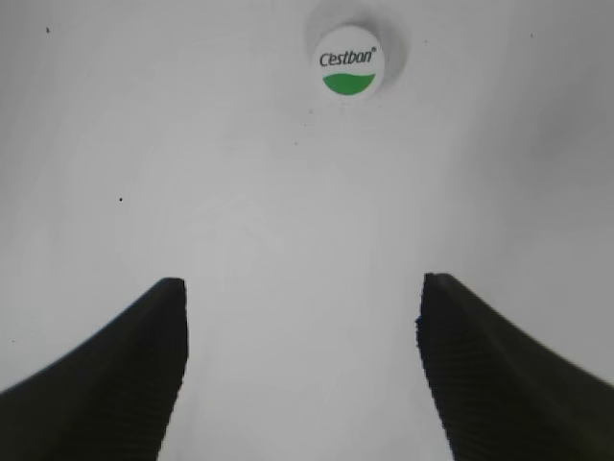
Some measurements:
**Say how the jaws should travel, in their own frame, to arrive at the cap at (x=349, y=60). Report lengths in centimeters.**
right 2.0, up 5.1 and forward 9.3

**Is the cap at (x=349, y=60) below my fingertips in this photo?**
no

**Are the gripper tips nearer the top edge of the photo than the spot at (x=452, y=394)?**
yes

